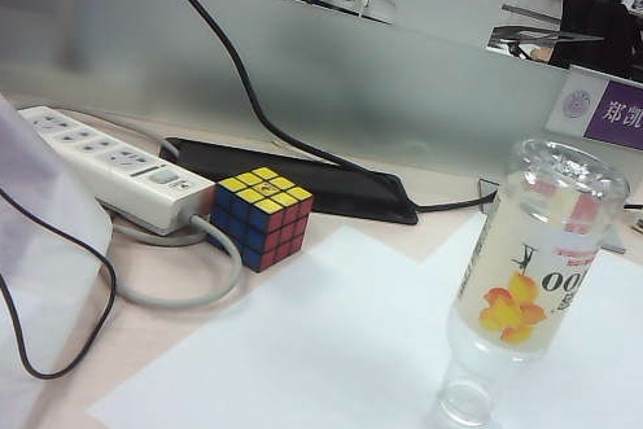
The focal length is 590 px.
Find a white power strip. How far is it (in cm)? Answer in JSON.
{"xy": [154, 193], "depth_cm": 45.7}
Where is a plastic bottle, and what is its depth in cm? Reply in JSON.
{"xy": [560, 197], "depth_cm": 30.0}
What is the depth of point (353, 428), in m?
0.373
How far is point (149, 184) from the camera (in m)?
0.464
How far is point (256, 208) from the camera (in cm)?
45.7
